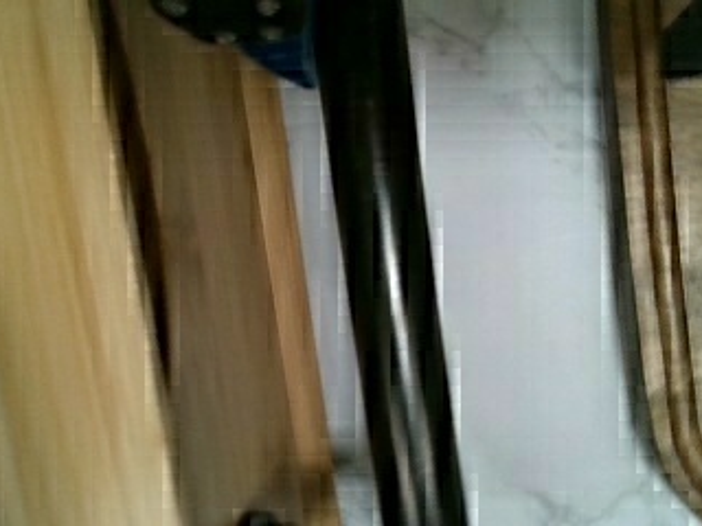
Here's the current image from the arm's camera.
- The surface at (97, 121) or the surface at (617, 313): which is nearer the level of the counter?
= surface at (617, 313)
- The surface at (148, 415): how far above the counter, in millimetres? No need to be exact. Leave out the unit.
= 128
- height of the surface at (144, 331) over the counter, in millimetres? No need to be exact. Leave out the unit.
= 128
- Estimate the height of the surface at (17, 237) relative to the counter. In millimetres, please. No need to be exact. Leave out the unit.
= 128
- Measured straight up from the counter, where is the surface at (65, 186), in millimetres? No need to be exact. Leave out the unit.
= 128
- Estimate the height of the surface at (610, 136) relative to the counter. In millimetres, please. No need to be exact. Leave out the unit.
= 0
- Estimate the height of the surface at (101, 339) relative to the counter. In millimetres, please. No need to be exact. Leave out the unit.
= 128
